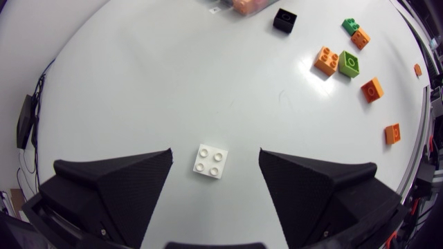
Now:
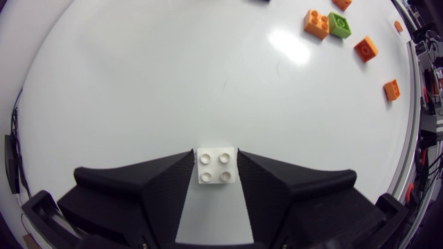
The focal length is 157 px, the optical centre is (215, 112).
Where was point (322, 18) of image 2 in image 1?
[333, 56]
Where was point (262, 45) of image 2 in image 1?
[273, 74]
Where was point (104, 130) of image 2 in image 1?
[129, 115]
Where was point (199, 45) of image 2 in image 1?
[221, 65]
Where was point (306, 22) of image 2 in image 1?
[317, 58]
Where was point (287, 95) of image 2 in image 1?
[284, 120]
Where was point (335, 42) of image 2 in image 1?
[342, 80]
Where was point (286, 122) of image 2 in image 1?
[278, 142]
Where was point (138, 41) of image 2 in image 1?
[171, 50]
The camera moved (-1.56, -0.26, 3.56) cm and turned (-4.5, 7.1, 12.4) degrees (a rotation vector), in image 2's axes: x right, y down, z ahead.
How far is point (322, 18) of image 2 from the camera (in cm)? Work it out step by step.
Match in image 1: (333, 56)
Lens distortion: too large to triangulate
Depth by eye ~ 14.4 cm
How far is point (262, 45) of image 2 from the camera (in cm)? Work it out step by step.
Match in image 1: (273, 74)
Lens distortion: too large to triangulate
Depth by eye ~ 16.2 cm
